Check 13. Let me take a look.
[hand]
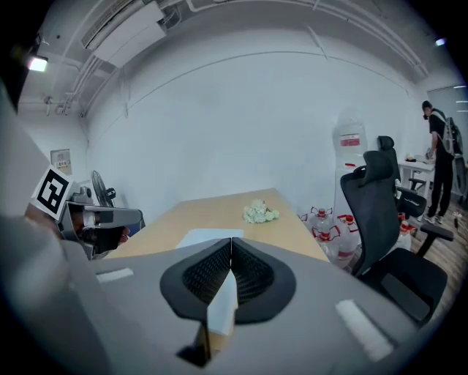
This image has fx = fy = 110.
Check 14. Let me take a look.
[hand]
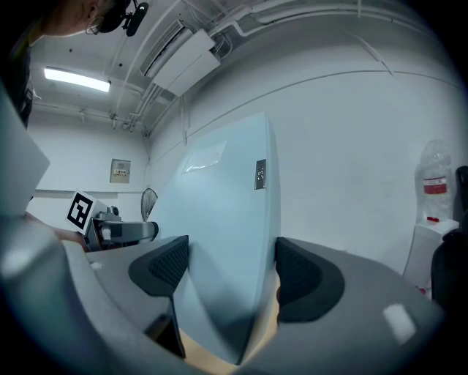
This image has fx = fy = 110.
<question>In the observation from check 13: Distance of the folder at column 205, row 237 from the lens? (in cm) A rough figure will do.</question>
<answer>43</answer>
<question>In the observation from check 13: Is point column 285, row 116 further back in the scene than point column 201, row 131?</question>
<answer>No.</answer>
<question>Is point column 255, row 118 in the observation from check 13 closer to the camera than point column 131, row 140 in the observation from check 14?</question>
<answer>Yes.</answer>
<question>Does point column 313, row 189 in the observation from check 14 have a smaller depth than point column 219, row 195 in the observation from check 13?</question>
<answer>Yes.</answer>
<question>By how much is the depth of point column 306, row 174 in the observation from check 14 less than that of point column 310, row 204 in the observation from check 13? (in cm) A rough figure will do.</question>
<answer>25</answer>
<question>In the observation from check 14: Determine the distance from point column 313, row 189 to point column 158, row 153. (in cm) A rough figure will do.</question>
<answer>295</answer>
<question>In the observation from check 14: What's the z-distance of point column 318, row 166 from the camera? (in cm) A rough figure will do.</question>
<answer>69</answer>
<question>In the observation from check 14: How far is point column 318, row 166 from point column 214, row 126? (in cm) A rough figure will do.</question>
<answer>123</answer>
